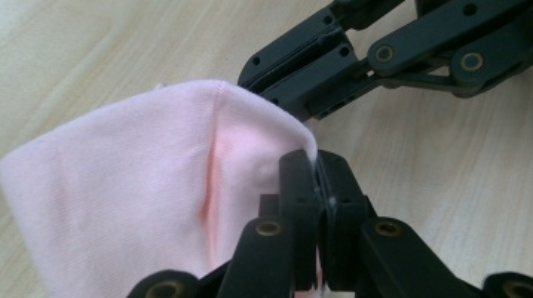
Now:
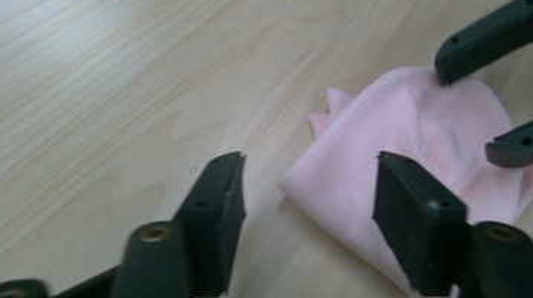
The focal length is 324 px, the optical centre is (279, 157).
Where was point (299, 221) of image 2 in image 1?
hidden
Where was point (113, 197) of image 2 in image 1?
out of view
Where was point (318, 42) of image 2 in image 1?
[114, 21]
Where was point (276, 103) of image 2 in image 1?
[53, 111]
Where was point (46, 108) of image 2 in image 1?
out of view
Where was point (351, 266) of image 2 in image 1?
out of view
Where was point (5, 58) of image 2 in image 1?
out of view
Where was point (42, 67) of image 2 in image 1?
out of view
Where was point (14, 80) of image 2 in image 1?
out of view
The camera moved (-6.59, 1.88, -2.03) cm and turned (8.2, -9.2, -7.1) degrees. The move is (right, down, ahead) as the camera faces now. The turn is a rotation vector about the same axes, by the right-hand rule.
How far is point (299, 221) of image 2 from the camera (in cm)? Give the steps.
In image 1: hidden, so can't triangulate
Depth ≈ 13.9 cm
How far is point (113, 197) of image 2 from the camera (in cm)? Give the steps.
In image 1: out of view, so can't triangulate
Depth ≈ 13.7 cm
